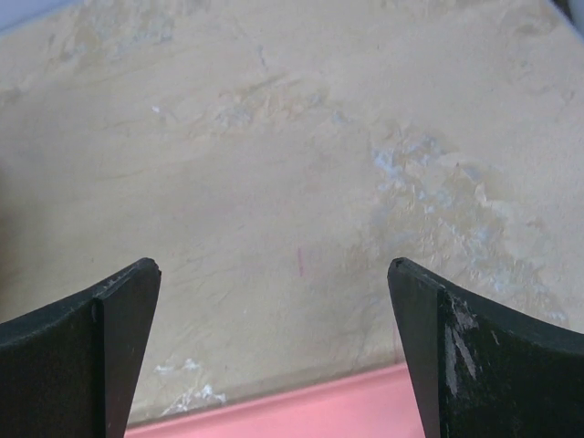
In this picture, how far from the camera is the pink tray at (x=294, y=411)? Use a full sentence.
The pink tray at (x=294, y=411) has a depth from the camera of 8.3 in.
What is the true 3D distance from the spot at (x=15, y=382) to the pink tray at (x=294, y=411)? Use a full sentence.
From the spot at (x=15, y=382) to the pink tray at (x=294, y=411) it is 6.7 in.
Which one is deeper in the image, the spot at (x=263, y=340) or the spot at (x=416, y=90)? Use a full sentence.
Ranking the spot at (x=416, y=90) and the spot at (x=263, y=340) by depth, the farther comes out as the spot at (x=416, y=90).
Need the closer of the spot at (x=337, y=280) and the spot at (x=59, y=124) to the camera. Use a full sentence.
Between the spot at (x=337, y=280) and the spot at (x=59, y=124), the one more in the foreground is the spot at (x=337, y=280).
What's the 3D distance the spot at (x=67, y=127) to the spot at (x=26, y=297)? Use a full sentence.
In the real scene, the spot at (x=67, y=127) and the spot at (x=26, y=297) are separated by 5.1 in, point to point.
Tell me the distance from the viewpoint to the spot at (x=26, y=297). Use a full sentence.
The distance from the camera to the spot at (x=26, y=297) comes out to 10.0 in.
